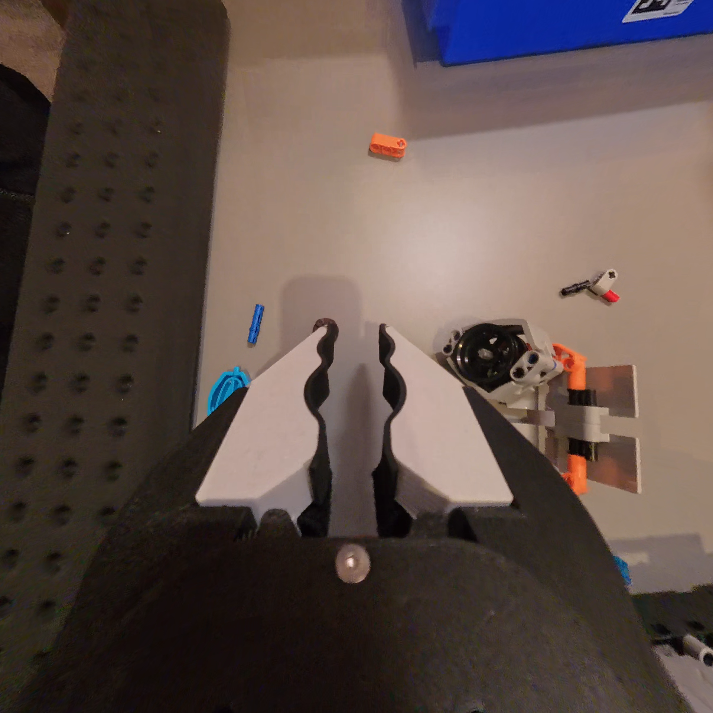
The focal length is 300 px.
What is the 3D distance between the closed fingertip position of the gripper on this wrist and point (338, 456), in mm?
77

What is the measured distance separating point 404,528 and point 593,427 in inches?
4.31

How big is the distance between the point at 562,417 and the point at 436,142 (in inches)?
7.47

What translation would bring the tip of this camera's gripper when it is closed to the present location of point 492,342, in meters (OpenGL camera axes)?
(0.071, -0.008, -0.006)

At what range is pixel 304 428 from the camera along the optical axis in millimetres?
79

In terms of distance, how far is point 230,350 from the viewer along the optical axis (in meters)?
0.18

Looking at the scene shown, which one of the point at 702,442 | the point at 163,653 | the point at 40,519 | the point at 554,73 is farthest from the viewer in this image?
the point at 554,73

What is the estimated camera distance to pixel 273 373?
0.10 metres

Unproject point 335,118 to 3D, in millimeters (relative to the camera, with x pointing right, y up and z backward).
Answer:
(-15, 162, -203)

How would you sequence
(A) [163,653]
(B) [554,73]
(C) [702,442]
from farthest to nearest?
(B) [554,73] > (C) [702,442] > (A) [163,653]

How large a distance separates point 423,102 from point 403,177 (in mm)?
58

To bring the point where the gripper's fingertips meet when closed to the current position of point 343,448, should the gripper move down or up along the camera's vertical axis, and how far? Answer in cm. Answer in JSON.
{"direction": "down", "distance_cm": 6.9}

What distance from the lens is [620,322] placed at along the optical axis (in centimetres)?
18.7

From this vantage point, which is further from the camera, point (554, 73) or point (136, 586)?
point (554, 73)

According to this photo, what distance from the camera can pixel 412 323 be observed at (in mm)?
186

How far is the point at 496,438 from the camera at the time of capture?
7.7cm

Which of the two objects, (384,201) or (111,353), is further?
(384,201)

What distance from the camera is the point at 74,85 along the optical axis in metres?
0.18

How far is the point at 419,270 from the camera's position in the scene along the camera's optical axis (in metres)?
0.19

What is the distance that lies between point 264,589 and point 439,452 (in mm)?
45

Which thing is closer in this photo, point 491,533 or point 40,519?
point 491,533

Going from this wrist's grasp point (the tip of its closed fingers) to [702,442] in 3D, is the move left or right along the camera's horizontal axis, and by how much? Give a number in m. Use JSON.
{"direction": "right", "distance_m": 0.205}

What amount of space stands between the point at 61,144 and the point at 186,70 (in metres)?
0.09

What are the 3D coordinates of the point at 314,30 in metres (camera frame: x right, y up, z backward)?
(-0.030, 0.231, -0.212)

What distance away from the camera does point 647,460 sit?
0.578 ft

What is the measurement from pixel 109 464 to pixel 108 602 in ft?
0.45

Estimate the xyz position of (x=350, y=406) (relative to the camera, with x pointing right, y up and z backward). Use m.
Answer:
(-0.003, -0.030, -0.179)
